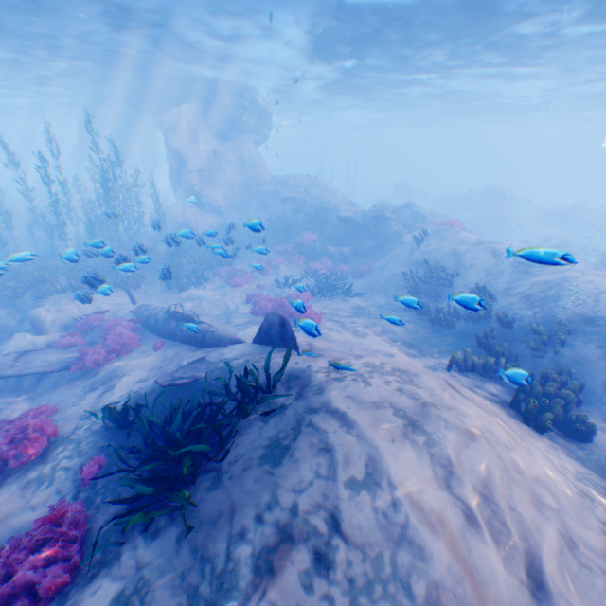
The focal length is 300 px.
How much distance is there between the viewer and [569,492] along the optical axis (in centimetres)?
416

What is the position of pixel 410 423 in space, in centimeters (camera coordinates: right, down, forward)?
(137, 154, 387)

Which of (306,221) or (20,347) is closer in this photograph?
(20,347)

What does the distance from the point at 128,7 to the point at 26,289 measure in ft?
45.6

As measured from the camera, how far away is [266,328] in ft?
26.6

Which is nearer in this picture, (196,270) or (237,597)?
(237,597)

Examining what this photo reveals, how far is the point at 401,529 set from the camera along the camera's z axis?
2.98 meters

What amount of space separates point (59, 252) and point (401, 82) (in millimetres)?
28805

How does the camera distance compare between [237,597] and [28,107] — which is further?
[28,107]

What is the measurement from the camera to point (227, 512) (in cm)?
350

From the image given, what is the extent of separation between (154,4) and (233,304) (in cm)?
1371

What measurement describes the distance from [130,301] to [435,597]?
16037mm

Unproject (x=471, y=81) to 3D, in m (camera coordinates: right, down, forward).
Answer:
(13.80, -18.15, 24.88)

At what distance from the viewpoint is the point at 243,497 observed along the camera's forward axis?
3557mm

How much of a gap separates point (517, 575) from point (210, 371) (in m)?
6.16

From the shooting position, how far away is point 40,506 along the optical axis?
463cm

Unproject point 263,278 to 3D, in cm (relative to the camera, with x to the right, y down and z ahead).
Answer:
(-235, -145, 1816)

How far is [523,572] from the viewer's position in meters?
2.93

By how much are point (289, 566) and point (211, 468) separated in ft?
5.79

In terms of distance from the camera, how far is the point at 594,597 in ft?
10.1

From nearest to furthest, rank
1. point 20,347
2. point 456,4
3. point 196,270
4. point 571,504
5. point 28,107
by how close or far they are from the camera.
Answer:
point 571,504, point 20,347, point 456,4, point 196,270, point 28,107

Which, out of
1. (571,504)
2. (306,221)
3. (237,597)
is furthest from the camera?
(306,221)

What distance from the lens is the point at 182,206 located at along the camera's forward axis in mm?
24109
